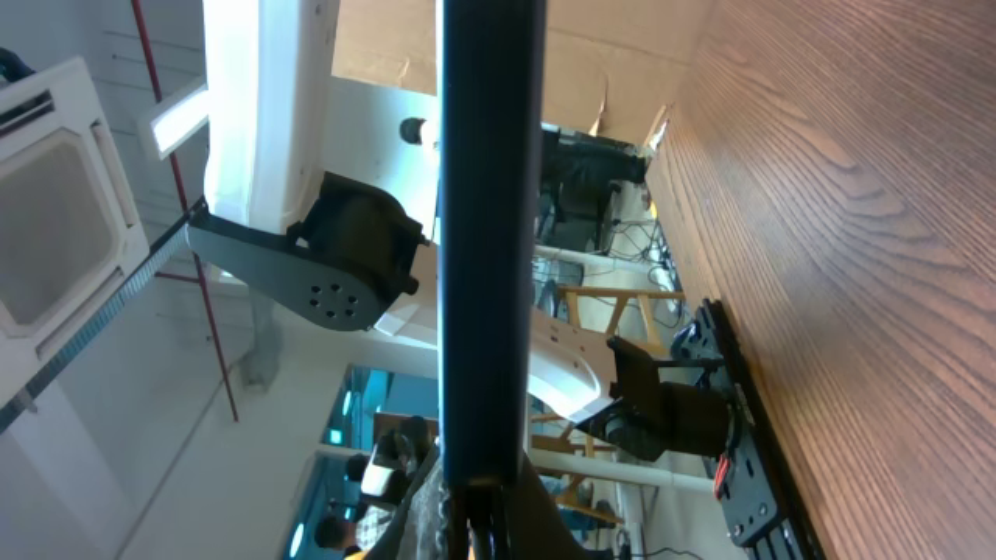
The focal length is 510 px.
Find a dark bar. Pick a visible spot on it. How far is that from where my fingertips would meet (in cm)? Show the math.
Where the fingertips would meet: at (492, 463), depth ≈ 9.5 cm
Dark bar: at (492, 30), depth ≈ 5.6 cm
Forward = object depth - fingertip depth = 5.6 - 9.5 = -3.9 cm
Right of the fingertips ≈ 0.0 cm
Down from the fingertips ≈ -6.2 cm
Straight-line distance = sqrt(forward^2 + right^2 + down^2) = sqrt((-3.9)^2 + 0.0^2 + (-6.2)^2) = 7.3 cm
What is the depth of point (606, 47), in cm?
74.5
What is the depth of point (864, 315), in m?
0.354
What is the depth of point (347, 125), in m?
3.957
